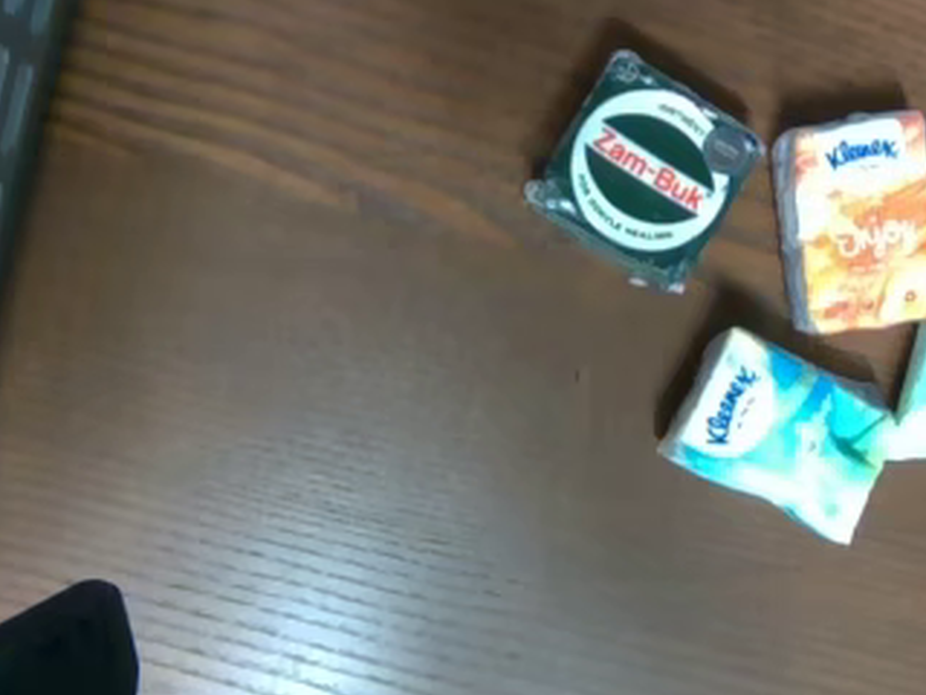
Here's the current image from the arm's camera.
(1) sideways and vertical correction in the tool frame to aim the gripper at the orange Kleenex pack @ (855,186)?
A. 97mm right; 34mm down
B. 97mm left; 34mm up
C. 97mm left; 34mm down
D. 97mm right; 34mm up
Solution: A. 97mm right; 34mm down
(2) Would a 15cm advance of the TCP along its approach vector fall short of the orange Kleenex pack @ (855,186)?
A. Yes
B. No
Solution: A. Yes
